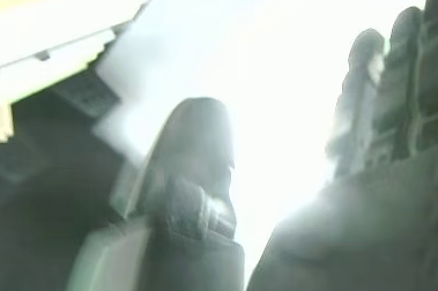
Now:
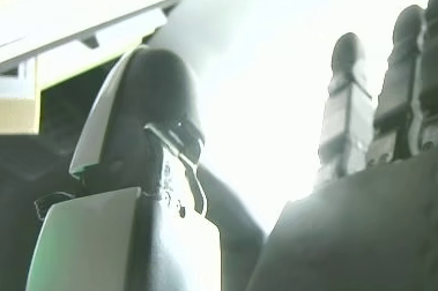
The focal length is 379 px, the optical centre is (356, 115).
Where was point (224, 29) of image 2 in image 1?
[170, 50]
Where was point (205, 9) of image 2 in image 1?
[150, 33]
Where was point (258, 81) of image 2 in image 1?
[205, 96]
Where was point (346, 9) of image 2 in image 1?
[280, 25]
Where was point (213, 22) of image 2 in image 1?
[158, 44]
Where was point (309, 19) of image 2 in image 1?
[248, 35]
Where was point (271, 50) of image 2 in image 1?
[215, 66]
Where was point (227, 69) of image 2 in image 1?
[174, 88]
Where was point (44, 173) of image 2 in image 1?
out of view
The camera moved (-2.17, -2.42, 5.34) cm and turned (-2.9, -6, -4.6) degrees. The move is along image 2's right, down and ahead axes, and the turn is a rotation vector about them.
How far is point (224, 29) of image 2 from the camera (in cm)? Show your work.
Same point in image 1: (170, 50)
Lens distortion: small
Corrected for the turn = (170, 50) rotated by (2.9, 6, 4.6) degrees = (222, 21)
Shift in y = 21 − 29 = -8 px, too small to triangulate
Estimated depth ≈ 47.9 cm
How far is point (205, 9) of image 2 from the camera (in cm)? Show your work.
Same point in image 1: (150, 33)
Lens distortion: small
Corrected for the turn = (150, 33) rotated by (2.9, 6, 4.6) degrees = (204, 3)
Shift in y = 3 − 9 = -6 px, too small to triangulate
Estimated depth ≈ 47.6 cm
